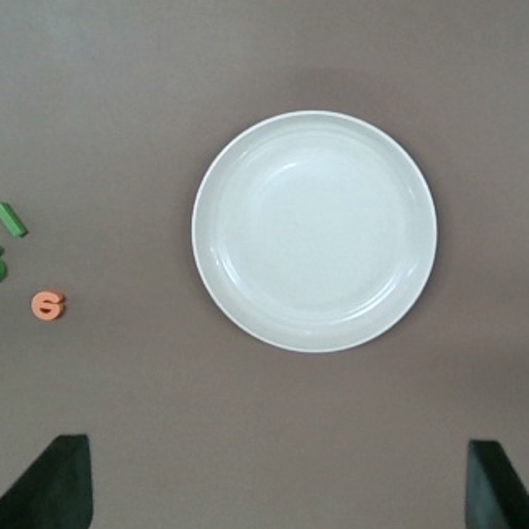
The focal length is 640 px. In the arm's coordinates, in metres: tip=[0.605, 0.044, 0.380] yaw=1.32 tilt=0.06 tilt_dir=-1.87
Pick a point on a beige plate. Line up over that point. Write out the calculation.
Beige plate: at (314, 230)
Where the gripper would land: (334, 241)
Gap right in the image ~ -0.017 m
Gap up in the image ~ 0.009 m
Image right, in the arm's axes = (cos(yaw), sin(yaw)) = (cos(1.32), sin(1.32)) = (0.248, 0.969)
Image up, in the arm's axes = (-sin(yaw), cos(yaw)) = (-0.969, 0.248)
Move = gap right * image right + gap up * image up = -0.017 * (0.248, 0.969) + 0.009 * (-0.969, 0.248) = (-0.013, -0.014) m
New position = tip + move = (0.605, 0.044) + (-0.013, -0.014) = (0.592, 0.030) m
Length of the move = sqrt((-0.013)**2 + (-0.014)**2) = 0.019 m
Lined up to begin with (within 0.02 m)? 0.019 < 0.02, so yes
